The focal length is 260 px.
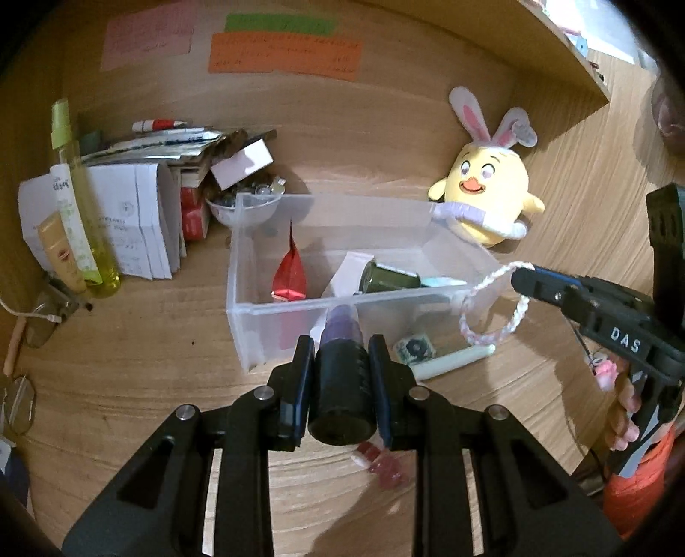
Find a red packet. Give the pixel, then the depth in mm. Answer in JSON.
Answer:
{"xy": [290, 274], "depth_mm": 202}

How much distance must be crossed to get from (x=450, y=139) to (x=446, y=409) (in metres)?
0.48

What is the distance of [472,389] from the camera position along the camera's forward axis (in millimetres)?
213

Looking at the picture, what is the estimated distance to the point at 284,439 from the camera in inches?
2.58

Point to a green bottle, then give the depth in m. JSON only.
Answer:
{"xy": [385, 278], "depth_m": 0.241}

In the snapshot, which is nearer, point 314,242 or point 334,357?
point 334,357

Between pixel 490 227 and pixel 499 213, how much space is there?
0.111 ft

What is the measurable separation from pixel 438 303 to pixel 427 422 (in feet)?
0.52

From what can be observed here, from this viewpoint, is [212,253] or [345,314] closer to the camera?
[345,314]

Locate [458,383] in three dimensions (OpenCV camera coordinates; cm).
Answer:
(11.0, 10.0, 21.7)

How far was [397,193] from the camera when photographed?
46.3 centimetres

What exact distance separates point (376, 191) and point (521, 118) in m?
0.32

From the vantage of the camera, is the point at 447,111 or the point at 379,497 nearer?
the point at 379,497

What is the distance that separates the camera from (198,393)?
0.17 meters

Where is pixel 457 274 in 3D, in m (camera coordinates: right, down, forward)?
(0.145, -0.004, 0.310)

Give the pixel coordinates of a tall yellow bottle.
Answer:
(81, 202)

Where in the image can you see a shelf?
(556, 47)

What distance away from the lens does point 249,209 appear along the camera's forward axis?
0.27m

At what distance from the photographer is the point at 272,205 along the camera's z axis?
0.892 ft

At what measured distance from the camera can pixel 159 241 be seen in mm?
216

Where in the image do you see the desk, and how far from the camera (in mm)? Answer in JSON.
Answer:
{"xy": [150, 342], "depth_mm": 190}

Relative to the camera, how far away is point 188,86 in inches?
9.35

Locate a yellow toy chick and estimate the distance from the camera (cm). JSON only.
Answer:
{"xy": [488, 189], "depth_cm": 34.5}
